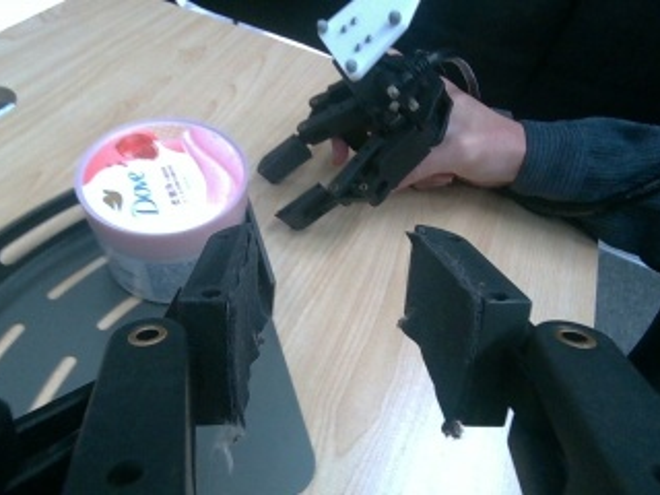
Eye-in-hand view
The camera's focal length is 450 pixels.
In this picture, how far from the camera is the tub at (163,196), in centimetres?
~23.6 centimetres
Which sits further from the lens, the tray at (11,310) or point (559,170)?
point (559,170)
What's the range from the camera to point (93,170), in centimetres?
~24.0 centimetres
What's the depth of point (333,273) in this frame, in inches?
~12.3 inches
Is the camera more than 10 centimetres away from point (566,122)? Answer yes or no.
yes
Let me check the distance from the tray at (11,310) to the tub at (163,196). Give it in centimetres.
~12.3 centimetres
